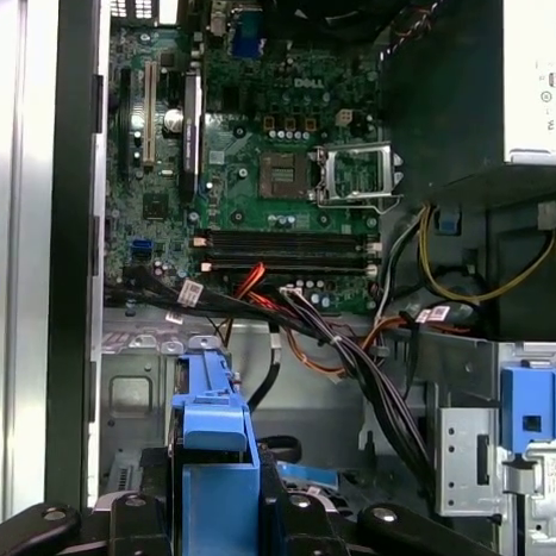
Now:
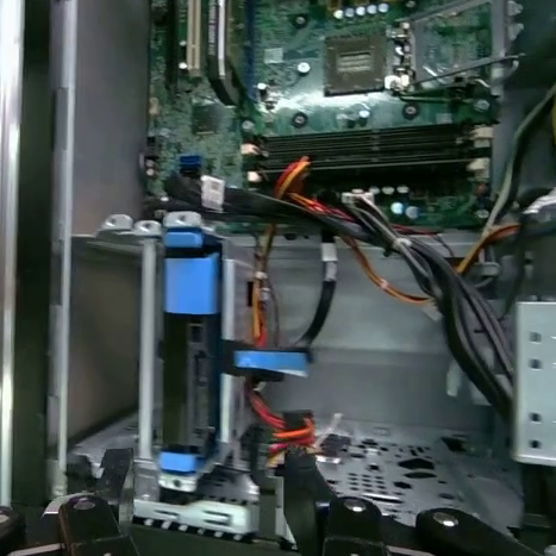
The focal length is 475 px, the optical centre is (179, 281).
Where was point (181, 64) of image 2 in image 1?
[134, 153]
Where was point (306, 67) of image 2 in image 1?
[245, 172]
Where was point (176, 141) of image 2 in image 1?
[127, 223]
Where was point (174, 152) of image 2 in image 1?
[124, 234]
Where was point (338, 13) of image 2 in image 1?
[272, 133]
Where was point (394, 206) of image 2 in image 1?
[313, 297]
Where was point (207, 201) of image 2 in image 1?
[183, 299]
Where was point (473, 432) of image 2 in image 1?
[361, 468]
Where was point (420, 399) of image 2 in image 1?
[324, 445]
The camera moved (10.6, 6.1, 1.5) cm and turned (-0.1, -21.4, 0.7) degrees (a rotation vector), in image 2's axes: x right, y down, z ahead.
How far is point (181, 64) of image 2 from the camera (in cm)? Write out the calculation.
Same point in image 1: (134, 153)
Lens distortion: small
Without the rotation = (134, 153) rotated by (0.1, 21.4, -0.7) degrees = (313, 147)
Disparity in x = 313 - 181 = 132 px
Pixels from centre = 313 - 179 = 134 px
Depth = (focal length * move right - pixels from centre * move ahead) / disparity = (475 * 10.6 - 134 * 1.5) / 132 = (5035 - 201) / 132 = 4834 / 132 = 36.6 cm
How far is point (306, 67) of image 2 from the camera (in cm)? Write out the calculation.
Same point in image 1: (245, 172)
Lens distortion: small
Without the rotation = (245, 172) rotated by (0.1, 21.4, -0.7) degrees = (444, 154)
Disparity in x = 444 - 306 = 138 px
Pixels from centre = 444 - 179 = 265 px
Depth = (focal length * move right - pixels from centre * move ahead) / disparity = (475 * 10.6 - 265 * 1.5) / 138 = (5035 - 397.5) / 138 = 4637.5 / 138 = 33.6 cm
